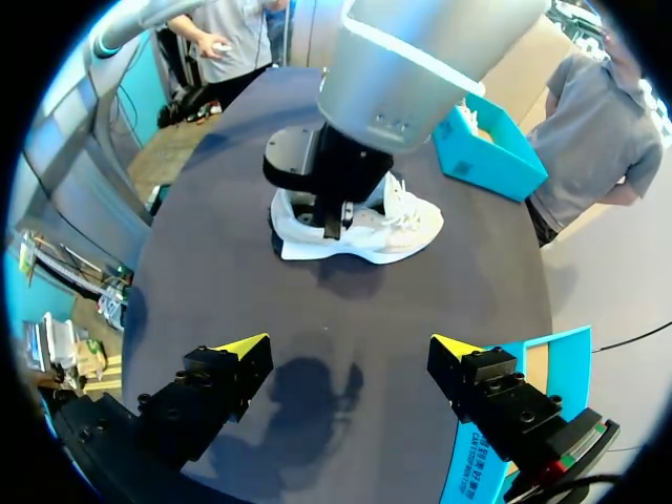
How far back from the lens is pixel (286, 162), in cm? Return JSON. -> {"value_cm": 18.1}
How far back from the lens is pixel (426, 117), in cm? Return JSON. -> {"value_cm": 10.9}
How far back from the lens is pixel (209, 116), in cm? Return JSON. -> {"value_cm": 153.4}
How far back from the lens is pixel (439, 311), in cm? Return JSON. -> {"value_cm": 35.5}
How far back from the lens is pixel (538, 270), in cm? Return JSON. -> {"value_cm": 43.8}
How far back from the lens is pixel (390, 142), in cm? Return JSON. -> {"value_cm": 13.0}
